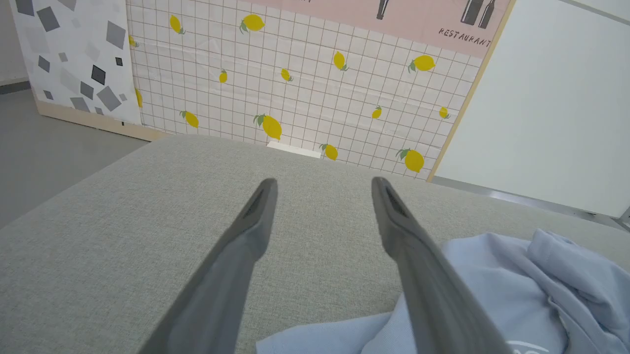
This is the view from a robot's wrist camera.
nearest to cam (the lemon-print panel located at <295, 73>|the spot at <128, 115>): the lemon-print panel located at <295, 73>
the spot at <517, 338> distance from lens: 177 mm
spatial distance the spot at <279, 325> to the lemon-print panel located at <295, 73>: 819 mm
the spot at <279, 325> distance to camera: 197 mm
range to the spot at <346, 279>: 241 mm
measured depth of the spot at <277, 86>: 880 mm
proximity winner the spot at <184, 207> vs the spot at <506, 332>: the spot at <506, 332>
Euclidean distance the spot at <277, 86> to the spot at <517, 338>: 890 mm
